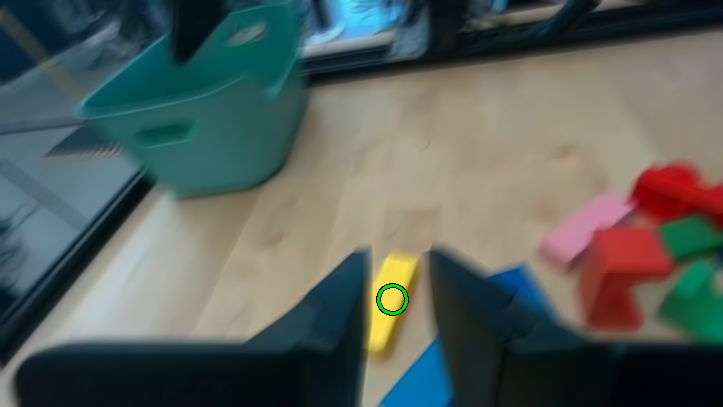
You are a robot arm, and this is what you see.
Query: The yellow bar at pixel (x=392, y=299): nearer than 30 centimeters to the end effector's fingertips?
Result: Yes.
